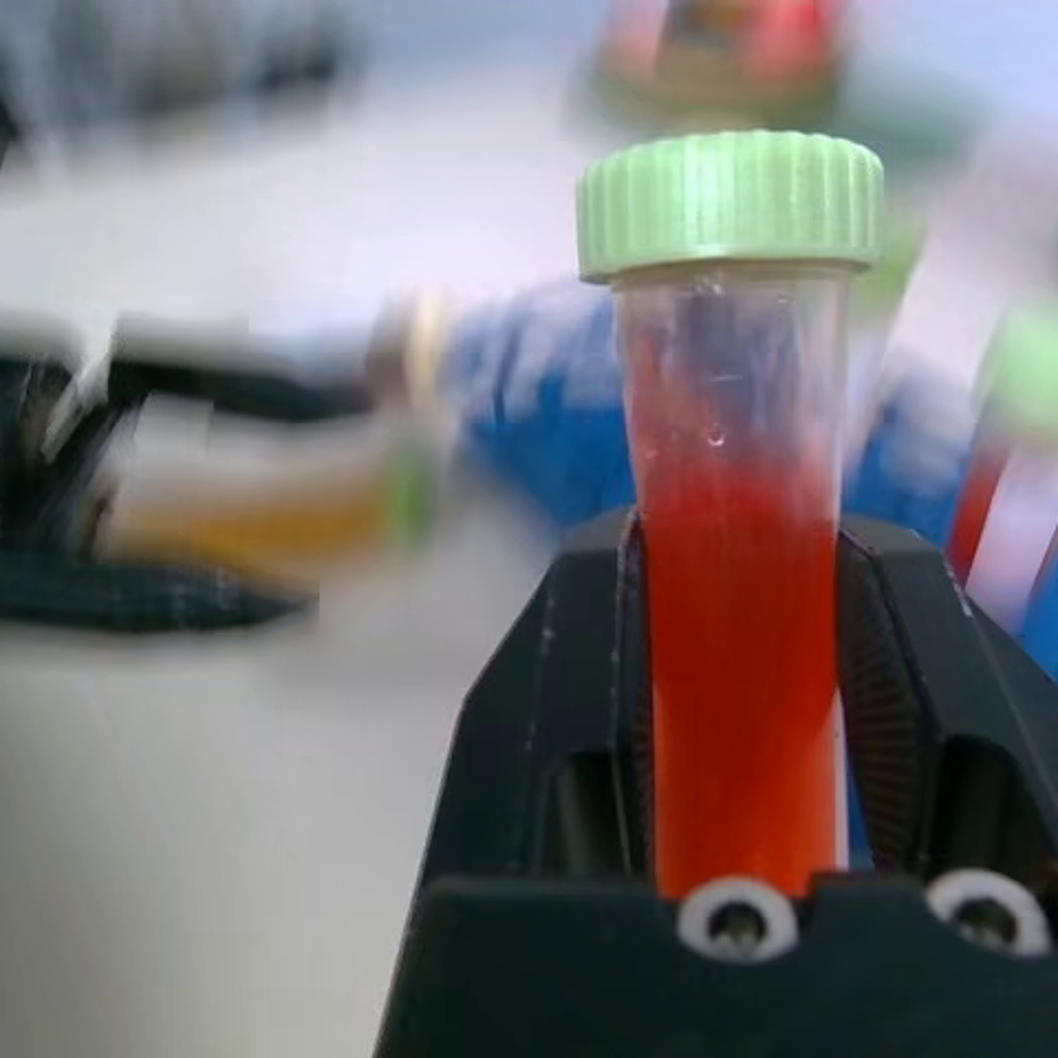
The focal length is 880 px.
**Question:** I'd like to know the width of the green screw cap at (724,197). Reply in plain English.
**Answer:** The span of the green screw cap at (724,197) from edge to edge is 1.1 centimetres.

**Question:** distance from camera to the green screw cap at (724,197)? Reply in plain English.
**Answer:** The camera is separated from the green screw cap at (724,197) by 8.1 centimetres.

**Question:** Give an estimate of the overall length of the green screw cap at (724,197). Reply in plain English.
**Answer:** Based on the photo, the length of the green screw cap at (724,197) is estimated at 3.1 centimetres.

